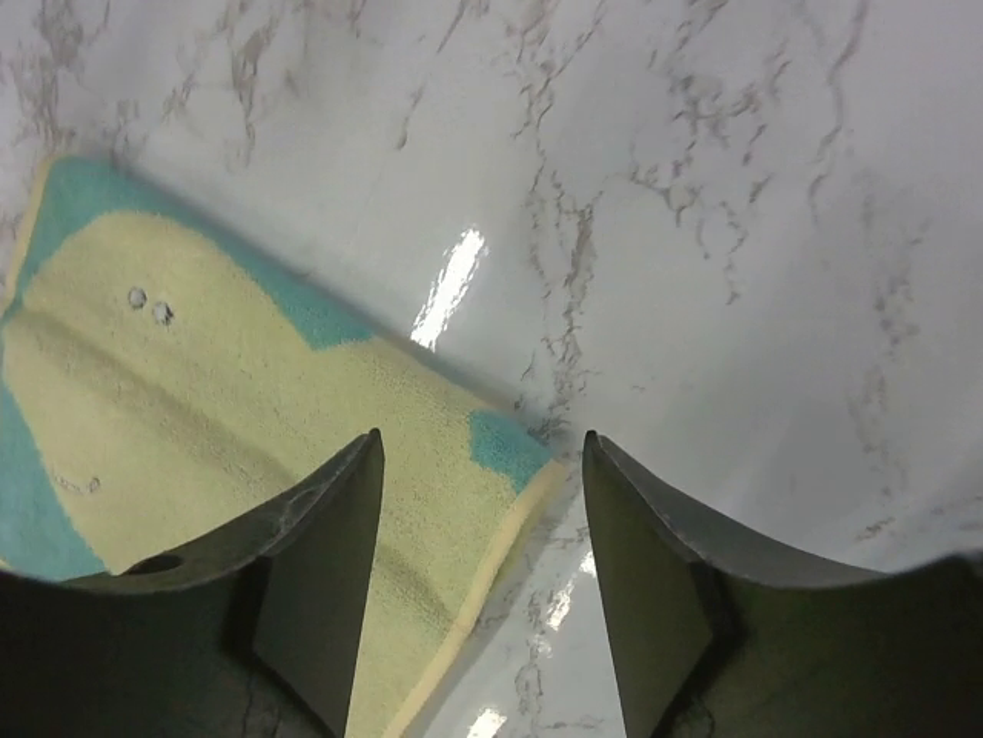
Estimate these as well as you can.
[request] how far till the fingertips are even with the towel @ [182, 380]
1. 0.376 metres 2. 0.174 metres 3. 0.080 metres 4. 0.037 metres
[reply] 3. 0.080 metres
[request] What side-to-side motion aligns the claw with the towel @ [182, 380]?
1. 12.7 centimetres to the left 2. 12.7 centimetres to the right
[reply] 1. 12.7 centimetres to the left
